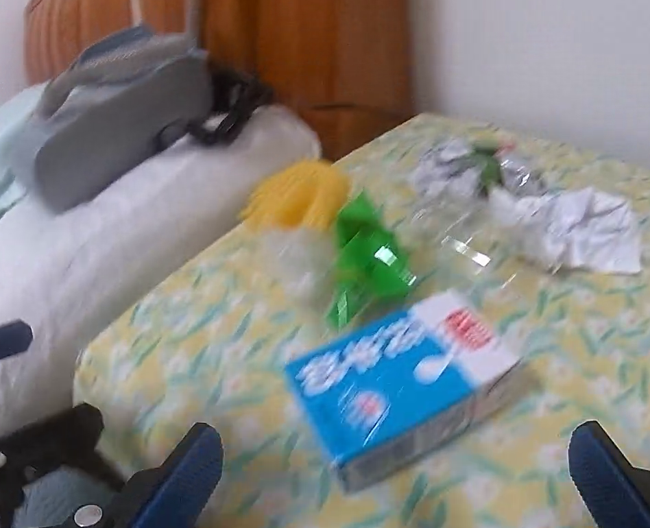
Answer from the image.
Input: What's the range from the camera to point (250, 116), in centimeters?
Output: 44.9
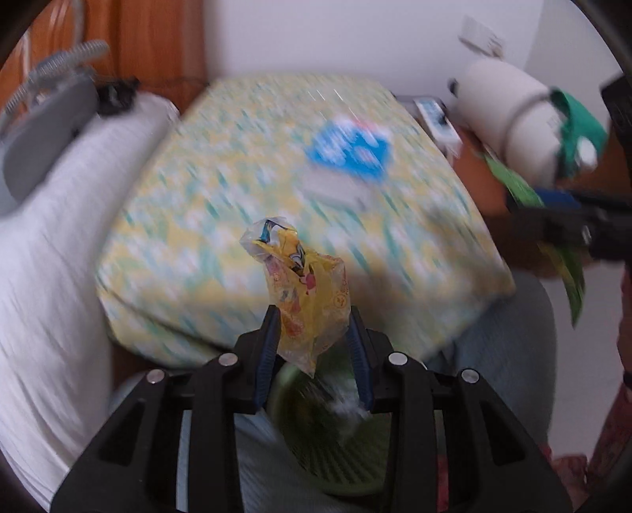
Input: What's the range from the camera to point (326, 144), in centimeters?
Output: 19.4
